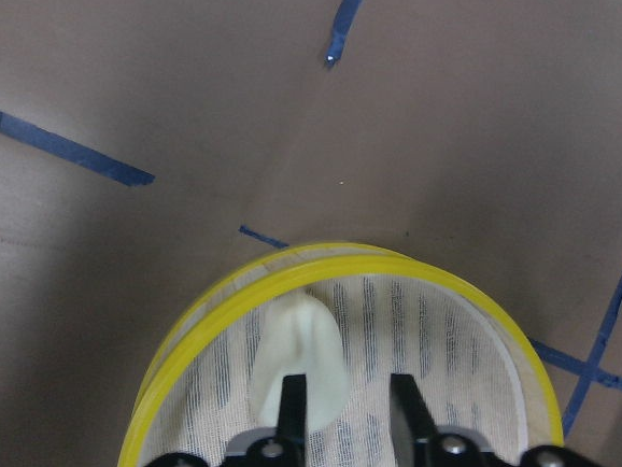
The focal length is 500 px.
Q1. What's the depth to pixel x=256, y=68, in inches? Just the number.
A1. 10.5

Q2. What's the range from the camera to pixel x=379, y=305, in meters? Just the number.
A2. 0.246

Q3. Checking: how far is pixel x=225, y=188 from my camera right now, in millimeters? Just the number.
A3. 269

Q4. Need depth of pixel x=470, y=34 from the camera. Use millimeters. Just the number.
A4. 290

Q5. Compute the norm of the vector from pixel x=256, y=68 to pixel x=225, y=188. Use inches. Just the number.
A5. 2.6

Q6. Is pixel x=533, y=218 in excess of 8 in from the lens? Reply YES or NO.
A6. YES

